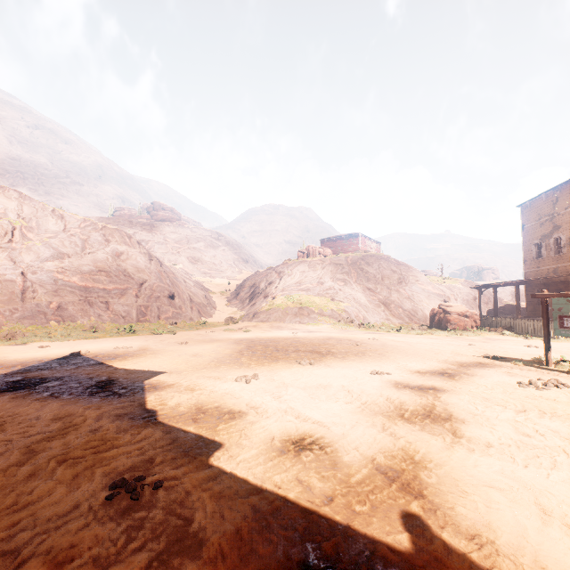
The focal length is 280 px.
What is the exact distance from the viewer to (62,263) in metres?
21.9

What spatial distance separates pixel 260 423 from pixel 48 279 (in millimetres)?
23112

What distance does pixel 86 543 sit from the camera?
7.48 ft

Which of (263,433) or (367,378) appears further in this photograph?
(367,378)

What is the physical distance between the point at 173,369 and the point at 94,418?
3.65 meters

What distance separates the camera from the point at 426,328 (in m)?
20.4

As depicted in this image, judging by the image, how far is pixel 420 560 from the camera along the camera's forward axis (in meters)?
2.14

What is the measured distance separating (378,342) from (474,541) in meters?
12.7

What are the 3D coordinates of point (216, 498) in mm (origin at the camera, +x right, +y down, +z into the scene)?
(-681, 2133, 2850)

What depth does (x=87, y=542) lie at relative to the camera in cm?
230

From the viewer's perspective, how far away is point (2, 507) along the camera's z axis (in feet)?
8.84

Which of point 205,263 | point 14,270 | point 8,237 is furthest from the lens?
point 205,263

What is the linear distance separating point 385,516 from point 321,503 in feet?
1.90

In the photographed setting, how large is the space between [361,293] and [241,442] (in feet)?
86.5

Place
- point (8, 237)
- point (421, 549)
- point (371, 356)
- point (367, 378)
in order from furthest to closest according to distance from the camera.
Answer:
point (8, 237)
point (371, 356)
point (367, 378)
point (421, 549)

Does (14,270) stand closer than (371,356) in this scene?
No

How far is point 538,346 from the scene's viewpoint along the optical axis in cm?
1284

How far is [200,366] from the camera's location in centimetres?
888

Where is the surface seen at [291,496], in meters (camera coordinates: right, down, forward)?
(0.07, 2.12, 2.85)

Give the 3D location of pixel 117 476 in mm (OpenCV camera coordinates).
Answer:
(-1895, 2156, 3217)

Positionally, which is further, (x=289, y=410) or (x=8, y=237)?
(x=8, y=237)

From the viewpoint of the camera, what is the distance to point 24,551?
2178mm

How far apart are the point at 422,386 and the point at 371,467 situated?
3.44 metres
